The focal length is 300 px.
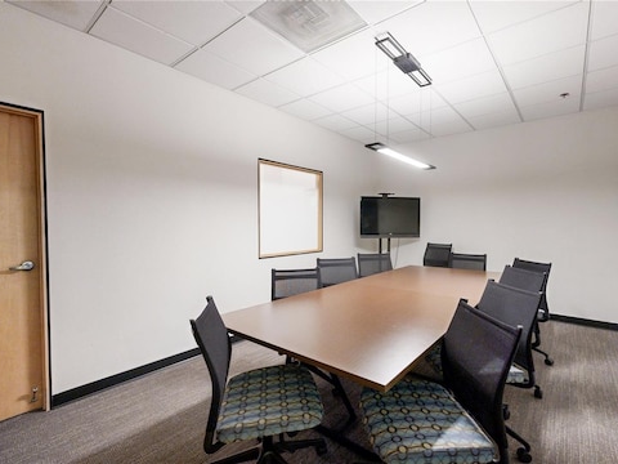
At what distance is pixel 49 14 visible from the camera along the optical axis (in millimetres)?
2271

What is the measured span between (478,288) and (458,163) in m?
2.92

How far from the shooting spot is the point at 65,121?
242cm

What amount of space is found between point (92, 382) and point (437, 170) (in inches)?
206

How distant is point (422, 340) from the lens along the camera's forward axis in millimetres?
1512

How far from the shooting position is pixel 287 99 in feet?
12.0

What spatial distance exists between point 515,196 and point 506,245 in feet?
2.46

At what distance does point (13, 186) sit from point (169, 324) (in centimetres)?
160

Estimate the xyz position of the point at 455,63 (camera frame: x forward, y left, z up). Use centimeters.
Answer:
(270, -137, 156)

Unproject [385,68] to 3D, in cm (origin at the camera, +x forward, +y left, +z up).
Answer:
(286, -76, 158)

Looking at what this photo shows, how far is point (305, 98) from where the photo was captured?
360 centimetres

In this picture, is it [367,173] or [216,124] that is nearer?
[216,124]

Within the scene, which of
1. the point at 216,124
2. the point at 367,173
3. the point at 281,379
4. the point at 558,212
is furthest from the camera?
the point at 367,173

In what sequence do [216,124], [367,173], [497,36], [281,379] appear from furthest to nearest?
1. [367,173]
2. [216,124]
3. [497,36]
4. [281,379]

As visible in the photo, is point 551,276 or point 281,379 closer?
point 281,379

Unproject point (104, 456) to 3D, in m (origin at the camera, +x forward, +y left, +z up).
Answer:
(1.85, 1.18, -1.31)

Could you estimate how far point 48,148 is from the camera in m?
2.36

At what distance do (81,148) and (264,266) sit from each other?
7.08 feet

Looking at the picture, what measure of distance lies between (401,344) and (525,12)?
2407mm

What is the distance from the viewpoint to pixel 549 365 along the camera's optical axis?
8.75 feet

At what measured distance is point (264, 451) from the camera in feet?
5.14

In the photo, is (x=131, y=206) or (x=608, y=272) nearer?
(x=131, y=206)

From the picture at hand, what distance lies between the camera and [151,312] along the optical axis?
289 cm
